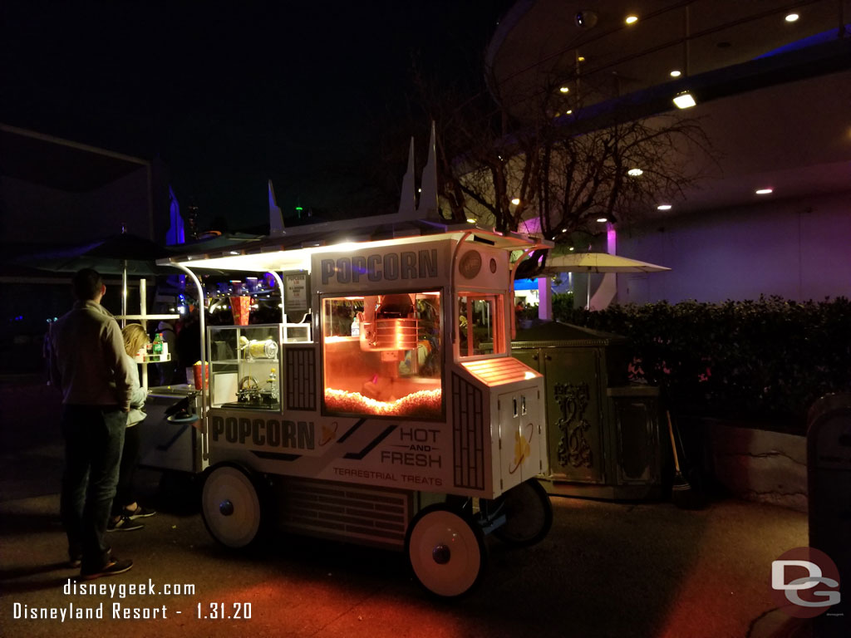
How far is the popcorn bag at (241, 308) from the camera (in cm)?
566.0
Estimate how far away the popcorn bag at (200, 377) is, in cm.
628.7
